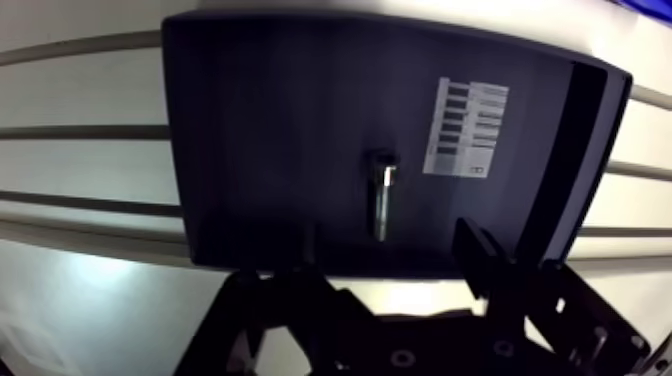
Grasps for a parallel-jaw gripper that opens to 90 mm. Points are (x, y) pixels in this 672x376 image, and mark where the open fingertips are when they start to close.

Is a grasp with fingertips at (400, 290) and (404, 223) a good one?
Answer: Yes

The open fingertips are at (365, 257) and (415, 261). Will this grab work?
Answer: No

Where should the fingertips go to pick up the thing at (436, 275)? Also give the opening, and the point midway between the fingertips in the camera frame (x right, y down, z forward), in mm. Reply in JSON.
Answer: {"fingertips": [[312, 252], [463, 265]], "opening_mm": 89, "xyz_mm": [39, 38, 213]}

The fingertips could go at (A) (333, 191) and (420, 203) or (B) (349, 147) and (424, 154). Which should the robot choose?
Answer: A

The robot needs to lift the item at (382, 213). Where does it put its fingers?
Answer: [[342, 193], [412, 201]]

